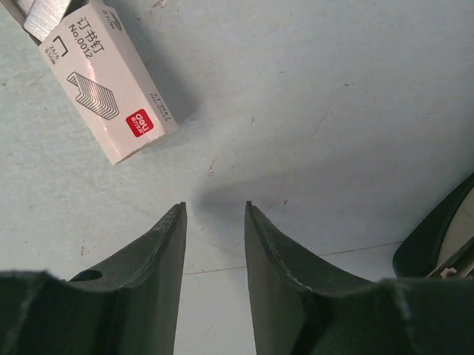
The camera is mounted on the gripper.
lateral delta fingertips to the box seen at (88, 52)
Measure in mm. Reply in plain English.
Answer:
Roughly 45 mm left.
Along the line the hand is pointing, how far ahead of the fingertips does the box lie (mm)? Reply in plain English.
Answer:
Something like 28 mm.
